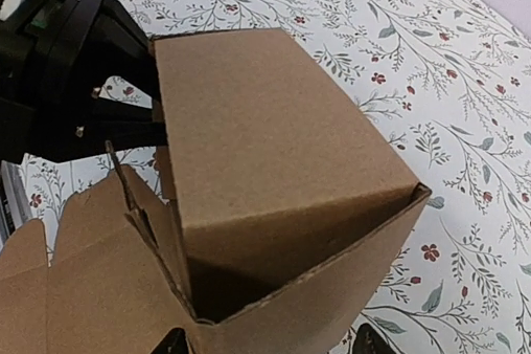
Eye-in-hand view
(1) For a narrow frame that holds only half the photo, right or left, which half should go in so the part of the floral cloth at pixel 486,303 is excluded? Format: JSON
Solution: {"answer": "left"}
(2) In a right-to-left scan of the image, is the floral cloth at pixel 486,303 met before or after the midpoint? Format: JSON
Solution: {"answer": "before"}
